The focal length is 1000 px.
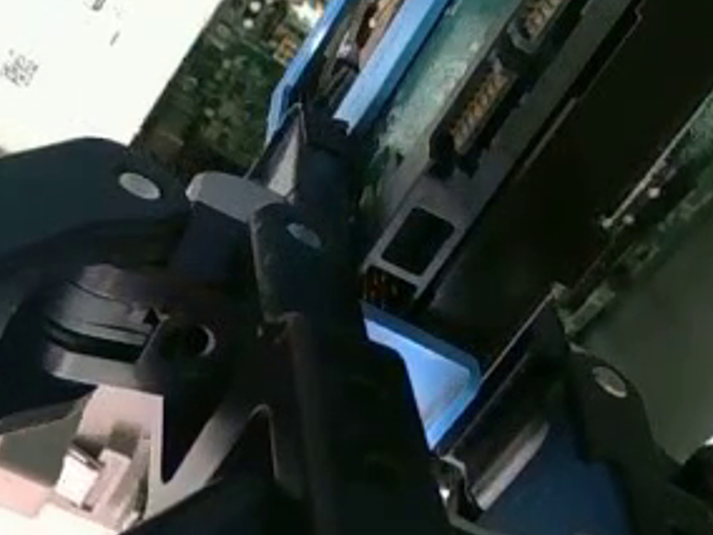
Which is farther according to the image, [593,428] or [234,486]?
[593,428]

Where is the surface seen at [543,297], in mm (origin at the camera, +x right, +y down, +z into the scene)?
(25, 4, 132)

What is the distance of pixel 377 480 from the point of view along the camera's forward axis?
3.17 inches

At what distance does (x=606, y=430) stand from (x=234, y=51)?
1.188ft

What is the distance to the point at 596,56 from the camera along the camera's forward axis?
11.6 centimetres

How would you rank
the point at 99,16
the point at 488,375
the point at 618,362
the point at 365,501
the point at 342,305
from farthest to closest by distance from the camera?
the point at 618,362, the point at 99,16, the point at 488,375, the point at 342,305, the point at 365,501

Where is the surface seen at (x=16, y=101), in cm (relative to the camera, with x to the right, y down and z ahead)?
(-10.7, -5.2, 31.0)

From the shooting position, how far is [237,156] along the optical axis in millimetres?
472

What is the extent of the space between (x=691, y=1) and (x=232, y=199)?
5.8cm

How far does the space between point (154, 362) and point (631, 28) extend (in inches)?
2.59

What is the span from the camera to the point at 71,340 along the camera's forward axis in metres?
0.106

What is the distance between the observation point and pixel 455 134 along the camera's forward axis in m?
0.124

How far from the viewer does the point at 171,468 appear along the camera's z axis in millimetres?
106

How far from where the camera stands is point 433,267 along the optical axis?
129mm

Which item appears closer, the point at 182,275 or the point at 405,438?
the point at 405,438

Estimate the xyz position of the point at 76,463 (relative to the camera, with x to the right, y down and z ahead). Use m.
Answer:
(-0.163, 0.114, 0.578)

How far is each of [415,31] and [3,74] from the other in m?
0.199

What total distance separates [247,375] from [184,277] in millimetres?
19

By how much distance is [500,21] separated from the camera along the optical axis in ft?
0.398

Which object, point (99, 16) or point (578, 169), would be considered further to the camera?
point (99, 16)

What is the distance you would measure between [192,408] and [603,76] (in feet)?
0.199

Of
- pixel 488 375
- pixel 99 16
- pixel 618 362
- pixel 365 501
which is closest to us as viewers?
pixel 365 501

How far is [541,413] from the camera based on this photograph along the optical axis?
0.125 meters
